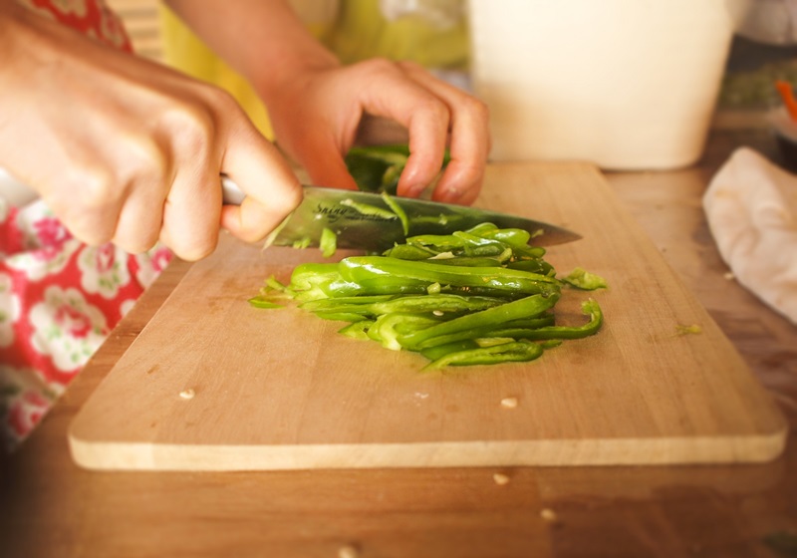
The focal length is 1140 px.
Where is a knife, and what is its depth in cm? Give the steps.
Location: (386, 218)
Opposite edges: (224, 200), (580, 236)
Span in pixels = sqrt((580 - 224)**2 + (236 - 200)**2) = 358 px
Actual span ~ 19.6 cm
Distance = focal length * actual span / span in pixels = 1140 * 19.6 / 358 = 62.4 cm
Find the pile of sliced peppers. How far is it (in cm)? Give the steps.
Location: (446, 298)
Opposite edges: (252, 298), (599, 307)
Span in pixels = sqrt((599 - 252)**2 + (307 - 298)**2) = 347 px
Actual span ~ 17.7 cm
Distance = focal length * actual span / span in pixels = 1140 * 17.7 / 347 = 58.1 cm
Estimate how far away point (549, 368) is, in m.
0.542
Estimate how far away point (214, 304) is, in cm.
60.6
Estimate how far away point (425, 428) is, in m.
0.503
